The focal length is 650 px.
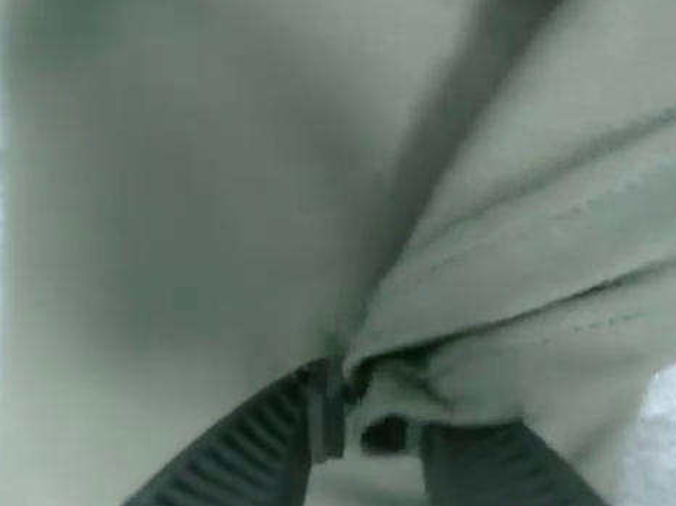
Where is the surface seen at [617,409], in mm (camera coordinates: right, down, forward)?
(53, 30, 122)

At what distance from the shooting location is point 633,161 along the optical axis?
0.10 meters

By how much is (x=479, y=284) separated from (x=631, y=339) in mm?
29

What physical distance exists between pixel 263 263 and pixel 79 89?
4.3 cm

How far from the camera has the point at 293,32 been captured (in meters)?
0.11

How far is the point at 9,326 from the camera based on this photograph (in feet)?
0.46

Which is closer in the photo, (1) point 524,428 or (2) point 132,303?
(1) point 524,428

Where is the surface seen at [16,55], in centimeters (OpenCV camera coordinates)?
(-5.5, -3.4, 11.8)

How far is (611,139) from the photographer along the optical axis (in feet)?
0.32

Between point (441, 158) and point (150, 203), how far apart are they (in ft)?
0.17

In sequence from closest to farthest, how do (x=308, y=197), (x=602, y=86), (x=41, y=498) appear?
(x=602, y=86), (x=308, y=197), (x=41, y=498)

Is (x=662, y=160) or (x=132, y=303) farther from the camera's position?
(x=132, y=303)

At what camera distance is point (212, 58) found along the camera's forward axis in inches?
4.36

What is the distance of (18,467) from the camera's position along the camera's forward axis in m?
0.15

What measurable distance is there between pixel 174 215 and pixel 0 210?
0.04m

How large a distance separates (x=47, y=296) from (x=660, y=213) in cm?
11.2

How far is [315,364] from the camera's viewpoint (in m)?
0.12

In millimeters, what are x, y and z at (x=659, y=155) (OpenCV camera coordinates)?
(49, -15, 98)

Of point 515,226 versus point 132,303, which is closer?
point 515,226

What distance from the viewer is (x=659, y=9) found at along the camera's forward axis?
0.09 metres

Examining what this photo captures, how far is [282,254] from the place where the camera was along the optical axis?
122mm

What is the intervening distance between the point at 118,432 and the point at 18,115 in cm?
6.5

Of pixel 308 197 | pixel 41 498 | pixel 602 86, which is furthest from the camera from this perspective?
pixel 41 498
